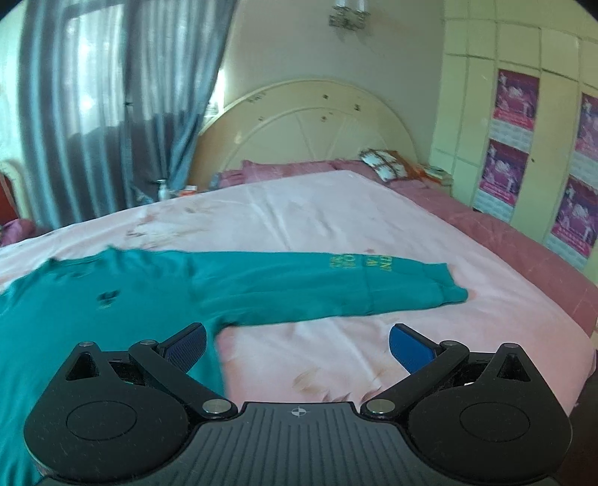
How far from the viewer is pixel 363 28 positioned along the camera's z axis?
135.5 centimetres

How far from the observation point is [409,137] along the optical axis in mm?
1942

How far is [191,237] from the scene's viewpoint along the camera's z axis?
1.657ft

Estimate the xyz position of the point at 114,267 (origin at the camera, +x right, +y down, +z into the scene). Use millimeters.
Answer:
(-329, 16, 412)

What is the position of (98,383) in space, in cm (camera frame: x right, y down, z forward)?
(-5.4, 3.3, 5.4)

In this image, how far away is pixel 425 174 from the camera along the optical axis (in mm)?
2045

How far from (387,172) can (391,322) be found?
5.321ft

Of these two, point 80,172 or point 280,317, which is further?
point 80,172

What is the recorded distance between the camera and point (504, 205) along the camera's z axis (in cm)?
163.0

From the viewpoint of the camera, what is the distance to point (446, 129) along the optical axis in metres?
1.927

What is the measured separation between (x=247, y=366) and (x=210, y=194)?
1.687 feet

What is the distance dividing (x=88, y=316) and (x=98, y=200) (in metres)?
1.431

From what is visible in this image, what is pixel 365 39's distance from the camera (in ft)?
4.634

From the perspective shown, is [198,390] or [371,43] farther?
[371,43]

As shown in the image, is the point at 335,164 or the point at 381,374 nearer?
the point at 381,374

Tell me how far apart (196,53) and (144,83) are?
340mm

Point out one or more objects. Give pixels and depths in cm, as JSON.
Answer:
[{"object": "cream round headboard", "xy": [310, 131], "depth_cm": 166.0}, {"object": "bed", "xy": [336, 224], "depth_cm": 54.0}]

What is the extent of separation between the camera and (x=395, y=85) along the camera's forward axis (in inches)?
66.08
